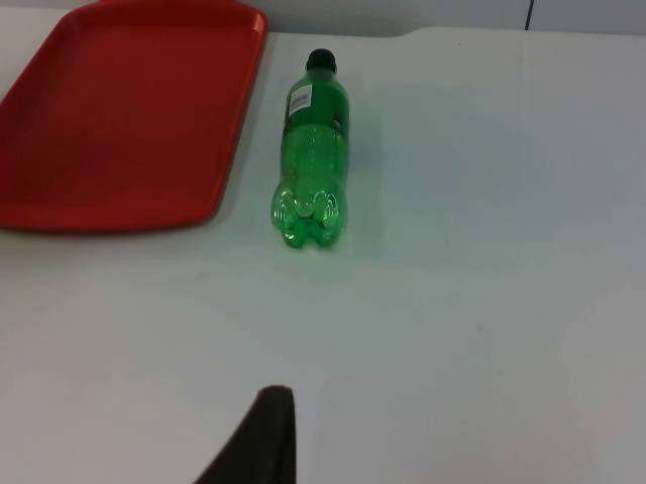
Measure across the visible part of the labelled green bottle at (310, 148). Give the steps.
Real span: about 5.7 cm
Edges: (282, 148), (348, 149)
Span in the image = sqrt((348 - 282)^2 + (149 - 148)^2) = 66 px
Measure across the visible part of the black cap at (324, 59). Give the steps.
Real span: about 2.7 cm
Edges: (308, 58), (335, 61)
Span in the image = sqrt((335 - 308)^2 + (61 - 58)^2) = 27 px
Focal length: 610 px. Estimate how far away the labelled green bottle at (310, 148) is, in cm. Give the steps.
Depth = focal length * real span / span in the image = 610 * 5.7 / 66 = 52.7 cm
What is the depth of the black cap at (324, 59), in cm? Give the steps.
Depth = focal length * real span / span in the image = 610 * 2.7 / 27 = 61.0 cm
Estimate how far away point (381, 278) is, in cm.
48.7
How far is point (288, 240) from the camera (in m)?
0.50
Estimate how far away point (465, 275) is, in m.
0.48
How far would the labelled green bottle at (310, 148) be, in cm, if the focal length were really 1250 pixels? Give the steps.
Depth = focal length * real span / span in the image = 1250 * 5.7 / 66 = 108.0 cm
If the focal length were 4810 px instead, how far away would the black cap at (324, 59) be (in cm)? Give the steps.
Depth = focal length * real span / span in the image = 4810 * 2.7 / 27 = 481.0 cm
